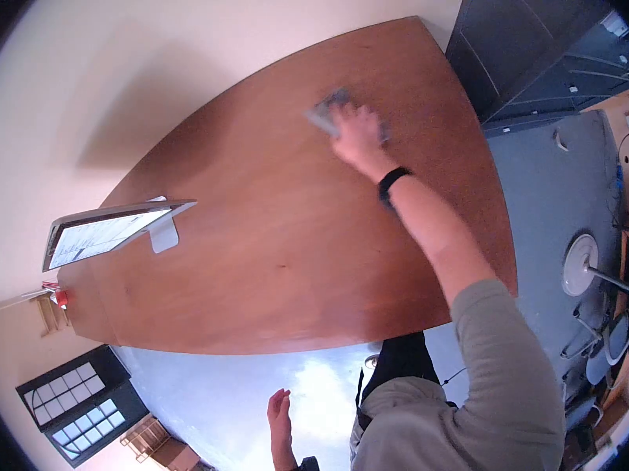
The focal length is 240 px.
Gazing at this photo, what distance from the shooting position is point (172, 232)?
72.0cm

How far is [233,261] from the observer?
666 mm

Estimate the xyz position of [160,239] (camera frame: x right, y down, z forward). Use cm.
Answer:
(-56.3, 1.5, 74.9)

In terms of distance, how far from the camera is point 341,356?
1423mm

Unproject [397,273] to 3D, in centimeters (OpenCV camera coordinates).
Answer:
(19.1, 8.8, 53.1)

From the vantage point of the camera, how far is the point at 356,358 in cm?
142.0

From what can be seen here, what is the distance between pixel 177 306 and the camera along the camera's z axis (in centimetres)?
84.1

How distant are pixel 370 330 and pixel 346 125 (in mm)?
487

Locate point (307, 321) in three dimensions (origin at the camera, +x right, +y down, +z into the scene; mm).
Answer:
(-20, 230, 615)

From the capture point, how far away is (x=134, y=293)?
98.7 centimetres

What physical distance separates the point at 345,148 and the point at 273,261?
336mm

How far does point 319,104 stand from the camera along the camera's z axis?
1.592 feet

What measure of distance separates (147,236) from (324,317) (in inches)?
28.40

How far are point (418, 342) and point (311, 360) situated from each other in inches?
37.23

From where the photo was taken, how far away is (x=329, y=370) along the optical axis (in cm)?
146.5

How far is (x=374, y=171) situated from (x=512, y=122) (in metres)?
1.18

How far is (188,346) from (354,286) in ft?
2.91

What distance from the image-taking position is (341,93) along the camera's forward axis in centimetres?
47.7
